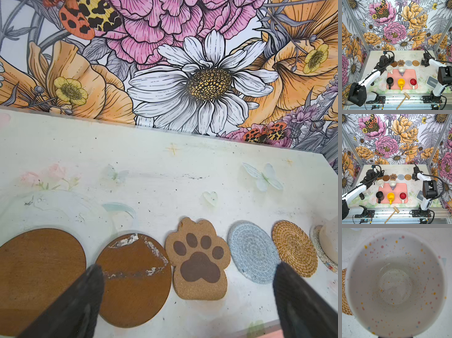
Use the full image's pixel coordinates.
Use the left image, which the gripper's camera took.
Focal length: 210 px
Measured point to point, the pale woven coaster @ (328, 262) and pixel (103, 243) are 46.0 cm apart.
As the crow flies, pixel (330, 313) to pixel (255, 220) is 40.1 cm.
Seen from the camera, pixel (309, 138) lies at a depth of 66.4 cm.
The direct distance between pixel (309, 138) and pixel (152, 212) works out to 60.7 cm.
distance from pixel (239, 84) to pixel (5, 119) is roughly 47.3 cm
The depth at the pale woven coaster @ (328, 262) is 42.6 cm.
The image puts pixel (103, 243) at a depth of 33.0 cm.
